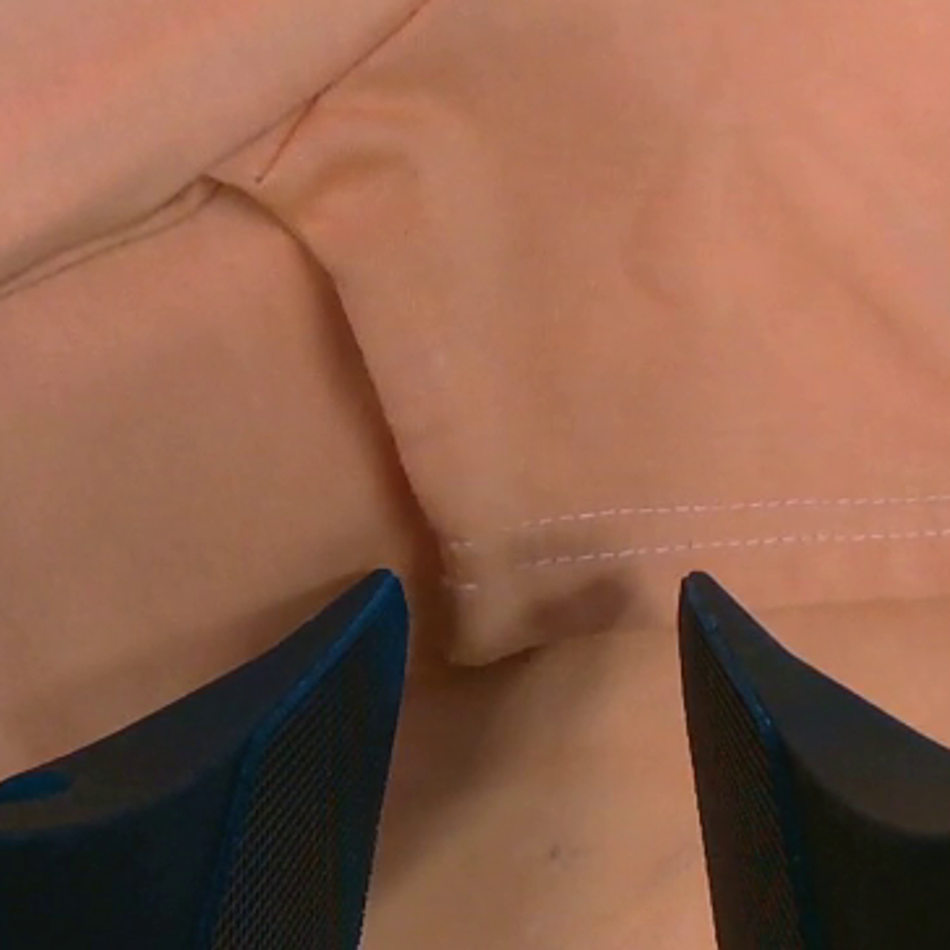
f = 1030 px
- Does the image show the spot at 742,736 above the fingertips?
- No.
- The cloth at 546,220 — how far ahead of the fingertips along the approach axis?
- Around 41 mm forward.
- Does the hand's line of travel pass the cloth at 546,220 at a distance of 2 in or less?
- yes
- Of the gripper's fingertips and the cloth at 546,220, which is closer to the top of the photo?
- The cloth at 546,220 is closer to the top edge than the gripper's fingertips.
